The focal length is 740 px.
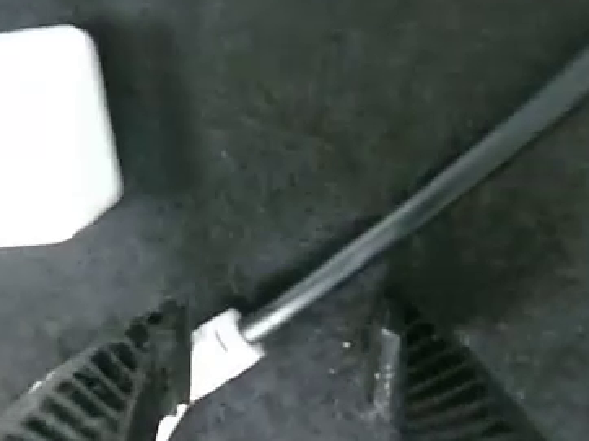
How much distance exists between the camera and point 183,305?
0.13 meters

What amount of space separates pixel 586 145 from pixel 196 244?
63 millimetres

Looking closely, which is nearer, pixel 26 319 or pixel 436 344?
pixel 436 344

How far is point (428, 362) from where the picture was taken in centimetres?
10.8

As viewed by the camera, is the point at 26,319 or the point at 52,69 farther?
the point at 26,319

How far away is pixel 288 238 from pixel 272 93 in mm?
24

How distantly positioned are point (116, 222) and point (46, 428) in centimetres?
4.1

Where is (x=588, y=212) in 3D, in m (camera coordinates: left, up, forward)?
(-0.043, 0.001, 0.113)

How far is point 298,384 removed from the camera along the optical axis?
0.436ft

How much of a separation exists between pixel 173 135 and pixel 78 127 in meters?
0.02

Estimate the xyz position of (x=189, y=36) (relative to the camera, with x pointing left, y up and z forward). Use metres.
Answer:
(0.016, 0.028, 0.113)

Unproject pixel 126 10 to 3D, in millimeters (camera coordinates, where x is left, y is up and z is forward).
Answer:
(26, 33, 114)

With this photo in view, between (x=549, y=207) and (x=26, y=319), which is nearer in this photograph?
(x=549, y=207)

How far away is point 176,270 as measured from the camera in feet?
0.42

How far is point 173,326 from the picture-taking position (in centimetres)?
11.8

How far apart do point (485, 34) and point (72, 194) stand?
6.4 centimetres

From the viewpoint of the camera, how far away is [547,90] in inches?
4.25

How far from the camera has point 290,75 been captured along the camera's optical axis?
0.371ft

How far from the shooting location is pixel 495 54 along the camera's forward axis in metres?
0.11

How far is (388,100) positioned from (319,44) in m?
0.01

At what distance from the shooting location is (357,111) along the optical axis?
11.3cm
